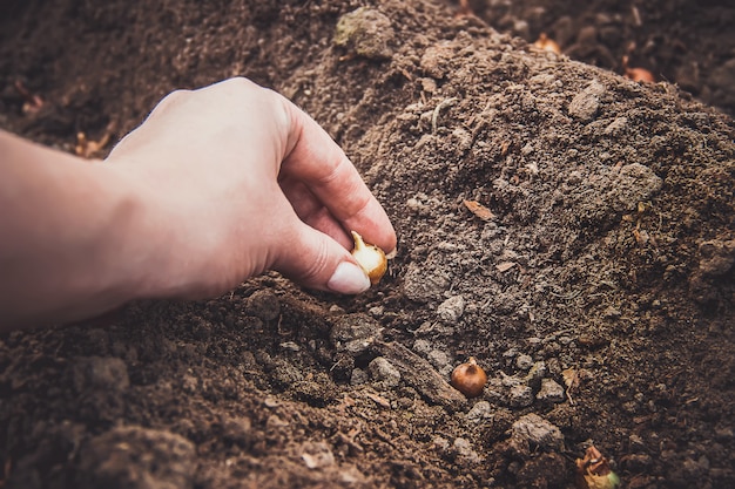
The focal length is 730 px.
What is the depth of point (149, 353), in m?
0.264
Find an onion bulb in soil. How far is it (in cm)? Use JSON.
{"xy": [369, 258], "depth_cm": 31.1}
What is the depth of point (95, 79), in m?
0.439
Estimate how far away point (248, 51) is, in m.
0.393
